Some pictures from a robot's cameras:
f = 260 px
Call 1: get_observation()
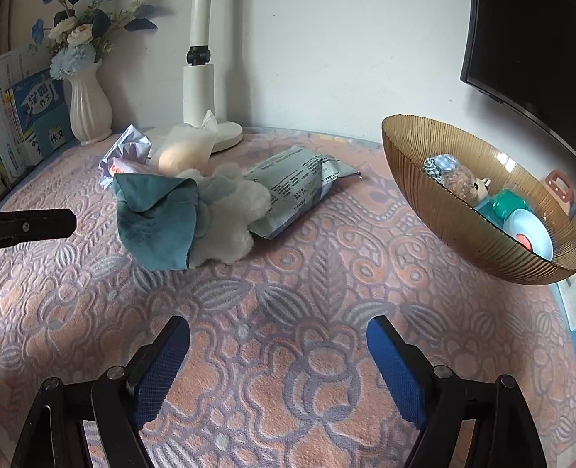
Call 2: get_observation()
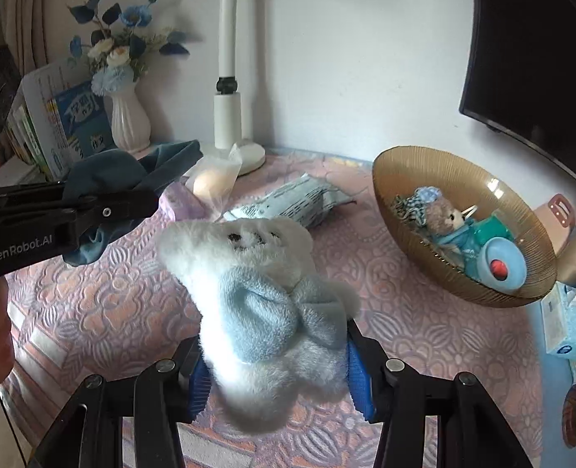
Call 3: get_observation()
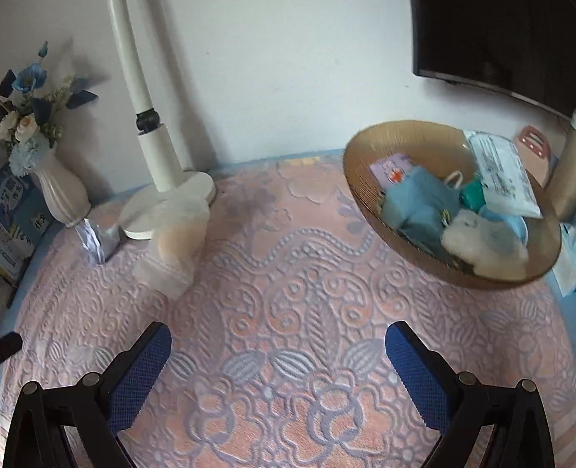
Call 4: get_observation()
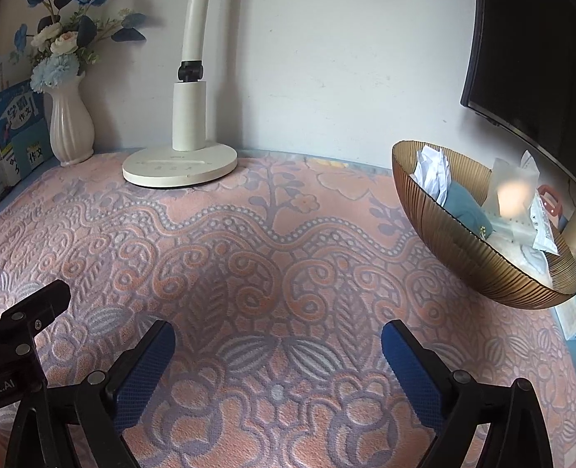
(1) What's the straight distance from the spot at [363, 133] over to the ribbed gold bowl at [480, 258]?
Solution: 30.5 centimeters
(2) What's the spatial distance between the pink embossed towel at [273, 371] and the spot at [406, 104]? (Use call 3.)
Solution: 43.5 centimeters
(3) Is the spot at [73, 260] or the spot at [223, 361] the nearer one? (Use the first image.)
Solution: the spot at [223, 361]
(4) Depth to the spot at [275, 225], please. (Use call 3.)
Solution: 29.5 centimeters
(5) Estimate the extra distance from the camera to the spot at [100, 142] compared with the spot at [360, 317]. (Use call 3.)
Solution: 15.4 centimeters
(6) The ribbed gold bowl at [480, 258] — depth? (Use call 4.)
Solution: 13.8 centimeters
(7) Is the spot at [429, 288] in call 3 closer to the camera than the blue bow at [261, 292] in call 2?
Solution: no
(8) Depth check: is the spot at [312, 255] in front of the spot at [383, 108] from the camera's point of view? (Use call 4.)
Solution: yes
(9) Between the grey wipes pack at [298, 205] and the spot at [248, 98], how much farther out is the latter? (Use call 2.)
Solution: 15.5 centimeters
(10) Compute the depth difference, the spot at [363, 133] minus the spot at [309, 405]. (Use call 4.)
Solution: 26.8 centimeters
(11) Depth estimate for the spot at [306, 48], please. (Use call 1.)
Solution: 32.1 centimeters
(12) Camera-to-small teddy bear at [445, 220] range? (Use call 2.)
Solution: 23.4 centimeters
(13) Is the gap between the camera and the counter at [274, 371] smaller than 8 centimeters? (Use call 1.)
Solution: no
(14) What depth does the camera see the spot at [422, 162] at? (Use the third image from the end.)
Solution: 33.4 centimeters
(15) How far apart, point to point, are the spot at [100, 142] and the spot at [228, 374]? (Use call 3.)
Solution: 45.4 centimeters
